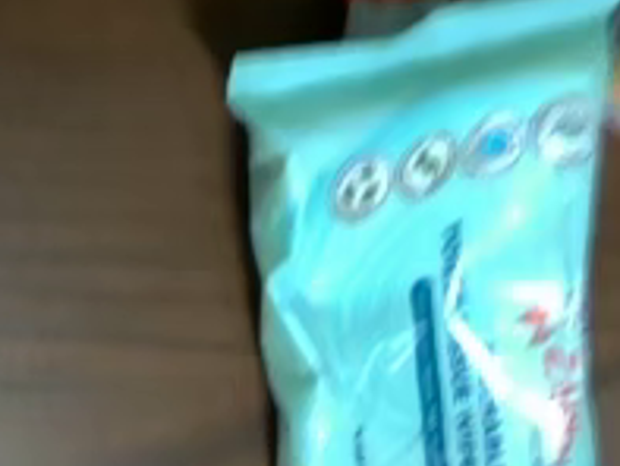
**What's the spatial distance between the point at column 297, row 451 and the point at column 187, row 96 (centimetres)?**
7.8

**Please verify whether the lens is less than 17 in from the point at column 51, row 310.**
yes

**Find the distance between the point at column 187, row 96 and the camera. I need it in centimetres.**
21.0

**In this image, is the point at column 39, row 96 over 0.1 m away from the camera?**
yes

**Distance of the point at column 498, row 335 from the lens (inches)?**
9.0

